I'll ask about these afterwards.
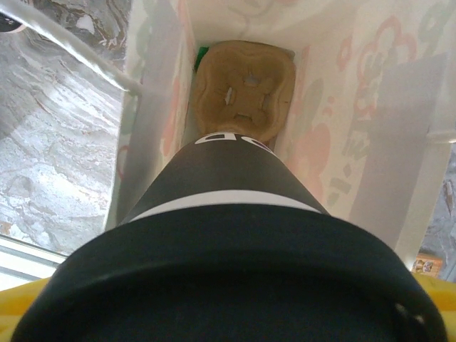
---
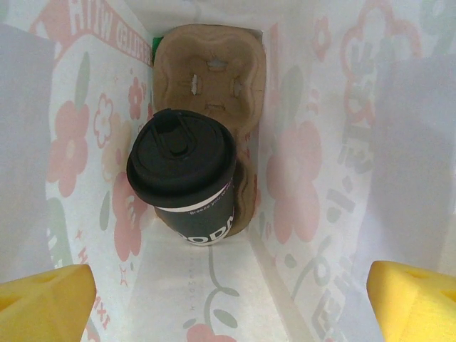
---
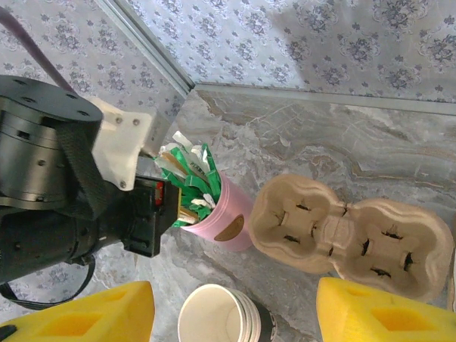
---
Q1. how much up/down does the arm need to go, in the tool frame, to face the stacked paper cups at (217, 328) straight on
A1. 29.2 cm down relative to the gripper axis.

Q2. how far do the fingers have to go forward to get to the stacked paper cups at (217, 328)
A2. Roughly 21.7 cm.

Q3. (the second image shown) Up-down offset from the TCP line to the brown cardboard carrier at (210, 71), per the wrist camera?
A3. Should be 4.4 cm up.

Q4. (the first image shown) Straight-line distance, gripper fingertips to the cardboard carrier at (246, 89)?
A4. About 24.2 cm from the cardboard carrier at (246, 89).

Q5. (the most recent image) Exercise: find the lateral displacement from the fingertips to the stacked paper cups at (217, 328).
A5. Something like 2.1 cm left.

